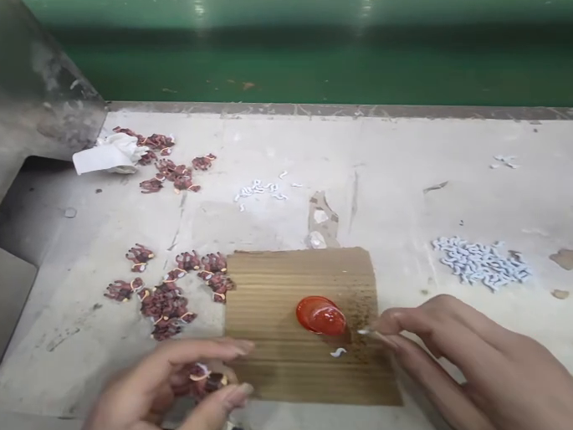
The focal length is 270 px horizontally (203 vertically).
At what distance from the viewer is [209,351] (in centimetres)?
16.9

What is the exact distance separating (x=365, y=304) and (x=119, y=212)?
0.28 m

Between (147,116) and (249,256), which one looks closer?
(249,256)

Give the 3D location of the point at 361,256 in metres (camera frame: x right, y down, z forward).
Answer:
(0.070, 0.053, 0.295)

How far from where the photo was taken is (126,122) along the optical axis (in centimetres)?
29.7

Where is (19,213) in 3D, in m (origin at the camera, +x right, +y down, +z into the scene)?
(-0.302, 0.002, 0.246)

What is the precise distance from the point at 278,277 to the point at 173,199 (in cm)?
15.5

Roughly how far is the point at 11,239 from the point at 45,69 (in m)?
0.24

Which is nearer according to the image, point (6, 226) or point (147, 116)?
point (6, 226)

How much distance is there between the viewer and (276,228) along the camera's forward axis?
0.29 meters

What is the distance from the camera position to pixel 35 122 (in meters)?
0.19

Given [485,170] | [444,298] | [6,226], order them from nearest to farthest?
1. [444,298]
2. [6,226]
3. [485,170]

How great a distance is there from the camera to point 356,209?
311 millimetres

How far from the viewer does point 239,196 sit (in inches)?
11.47

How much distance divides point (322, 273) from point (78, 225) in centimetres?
26.6

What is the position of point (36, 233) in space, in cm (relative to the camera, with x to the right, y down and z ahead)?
(-27.3, 3.1, 24.4)

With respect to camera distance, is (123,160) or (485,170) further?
(485,170)

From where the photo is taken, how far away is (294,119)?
1.094 ft

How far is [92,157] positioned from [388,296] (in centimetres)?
33.7

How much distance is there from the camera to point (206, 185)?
29.1 centimetres

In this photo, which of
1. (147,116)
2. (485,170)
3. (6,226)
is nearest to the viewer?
(6,226)

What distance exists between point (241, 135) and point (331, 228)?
18.2cm

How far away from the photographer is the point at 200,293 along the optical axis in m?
0.26
